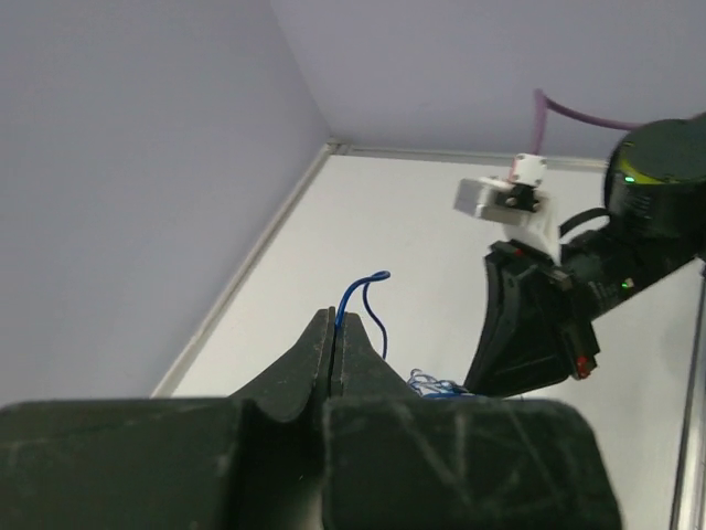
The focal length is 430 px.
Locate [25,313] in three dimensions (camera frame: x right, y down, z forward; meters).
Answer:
(-0.441, 0.056, 0.570)

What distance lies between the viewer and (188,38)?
681mm

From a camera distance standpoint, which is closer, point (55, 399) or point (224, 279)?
point (55, 399)

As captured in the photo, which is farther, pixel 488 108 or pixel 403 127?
pixel 403 127

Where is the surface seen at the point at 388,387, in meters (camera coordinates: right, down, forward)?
(0.006, 0.022, 0.080)

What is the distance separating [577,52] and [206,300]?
74.8cm

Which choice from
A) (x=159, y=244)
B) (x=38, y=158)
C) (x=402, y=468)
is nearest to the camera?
(x=402, y=468)

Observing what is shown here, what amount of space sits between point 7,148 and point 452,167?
26.98 inches

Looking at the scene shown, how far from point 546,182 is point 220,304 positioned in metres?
0.632

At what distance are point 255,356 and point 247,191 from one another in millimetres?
330

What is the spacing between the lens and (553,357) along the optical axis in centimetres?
31.1

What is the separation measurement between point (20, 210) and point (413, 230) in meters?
0.574

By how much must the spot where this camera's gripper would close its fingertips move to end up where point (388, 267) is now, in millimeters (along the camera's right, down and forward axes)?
(62, -22, 590)

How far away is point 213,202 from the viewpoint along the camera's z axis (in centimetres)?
79.1

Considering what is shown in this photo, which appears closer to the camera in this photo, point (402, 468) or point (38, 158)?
point (402, 468)

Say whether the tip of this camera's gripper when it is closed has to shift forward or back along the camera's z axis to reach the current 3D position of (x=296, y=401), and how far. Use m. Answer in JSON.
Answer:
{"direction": "back", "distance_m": 0.077}

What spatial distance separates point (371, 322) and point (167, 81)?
49.5 centimetres

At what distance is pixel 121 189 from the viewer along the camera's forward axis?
644 mm

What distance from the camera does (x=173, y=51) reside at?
0.667 metres

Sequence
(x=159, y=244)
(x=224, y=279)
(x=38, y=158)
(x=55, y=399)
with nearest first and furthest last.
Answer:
(x=38, y=158)
(x=55, y=399)
(x=159, y=244)
(x=224, y=279)

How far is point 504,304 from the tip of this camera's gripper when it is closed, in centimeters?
20.4

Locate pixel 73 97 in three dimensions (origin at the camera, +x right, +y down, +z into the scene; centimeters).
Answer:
(-37.4, -22.9, 56.4)

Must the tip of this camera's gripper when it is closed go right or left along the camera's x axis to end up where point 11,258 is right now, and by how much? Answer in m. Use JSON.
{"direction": "left", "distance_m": 0.432}

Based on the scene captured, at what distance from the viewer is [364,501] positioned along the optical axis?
0.095 ft

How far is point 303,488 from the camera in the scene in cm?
6.2

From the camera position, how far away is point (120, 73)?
60.7cm

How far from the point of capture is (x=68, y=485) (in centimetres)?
3.0
